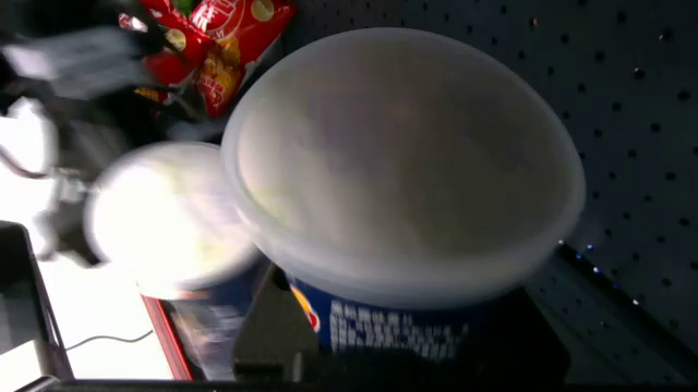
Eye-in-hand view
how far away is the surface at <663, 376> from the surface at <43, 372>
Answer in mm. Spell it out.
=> six hundred twenty-two millimetres
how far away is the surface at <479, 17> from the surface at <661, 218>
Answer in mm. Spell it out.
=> one hundred ninety-one millimetres
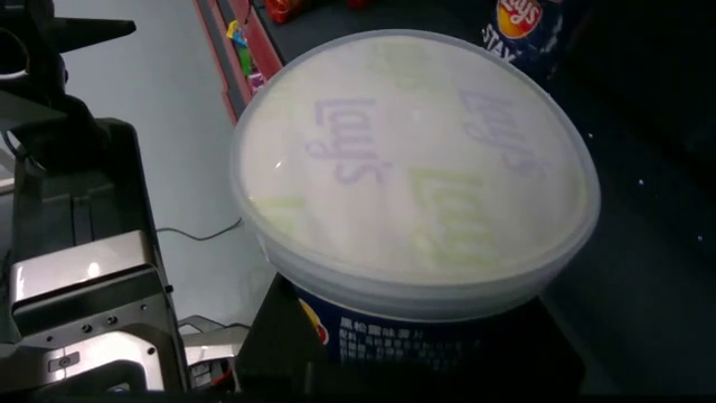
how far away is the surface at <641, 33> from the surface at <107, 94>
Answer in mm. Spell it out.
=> one thousand eight hundred sixty-eight millimetres
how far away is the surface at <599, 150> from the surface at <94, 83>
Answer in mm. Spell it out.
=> one thousand nine hundred forty-nine millimetres
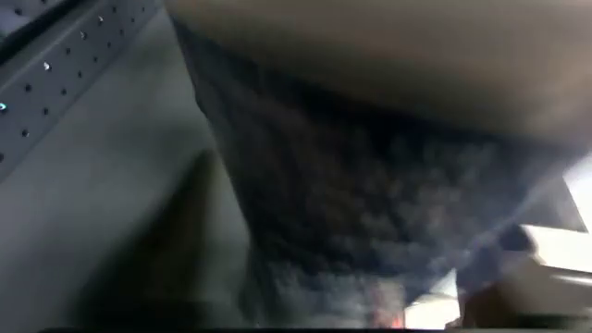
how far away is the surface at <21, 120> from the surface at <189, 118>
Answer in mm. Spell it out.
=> one hundred twenty-eight millimetres
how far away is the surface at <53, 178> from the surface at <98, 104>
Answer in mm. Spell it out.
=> ninety millimetres
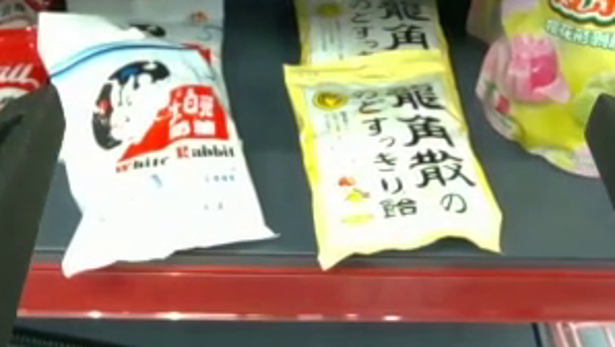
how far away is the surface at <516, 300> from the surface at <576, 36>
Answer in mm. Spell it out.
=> one hundred eighty-four millimetres
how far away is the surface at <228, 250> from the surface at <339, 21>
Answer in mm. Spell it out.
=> two hundred forty-six millimetres
